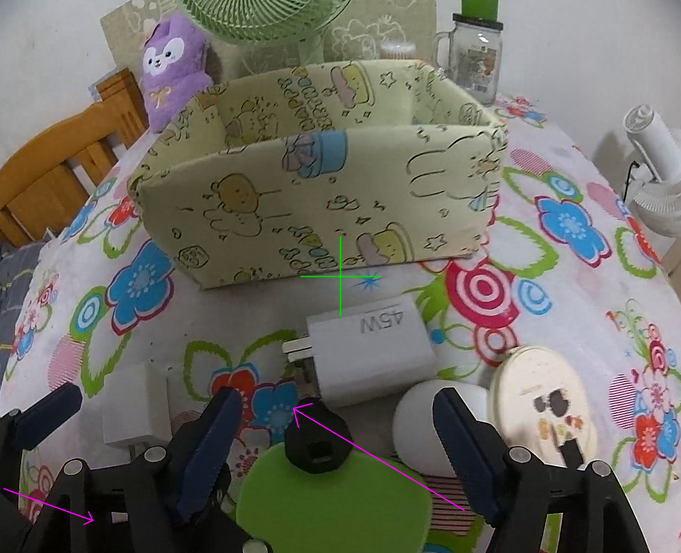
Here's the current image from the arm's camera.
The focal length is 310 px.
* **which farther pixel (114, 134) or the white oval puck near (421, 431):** Pixel (114, 134)
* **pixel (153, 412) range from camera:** 133 millimeters
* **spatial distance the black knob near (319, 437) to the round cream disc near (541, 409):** 108 millimeters
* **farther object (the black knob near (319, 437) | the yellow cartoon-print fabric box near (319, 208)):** The yellow cartoon-print fabric box
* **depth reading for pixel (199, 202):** 136 millimeters
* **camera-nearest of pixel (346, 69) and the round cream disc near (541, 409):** The round cream disc near (541, 409)
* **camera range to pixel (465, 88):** 358 millimeters
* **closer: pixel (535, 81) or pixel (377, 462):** Pixel (377, 462)
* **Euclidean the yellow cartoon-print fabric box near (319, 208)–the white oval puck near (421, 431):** 116 millimeters
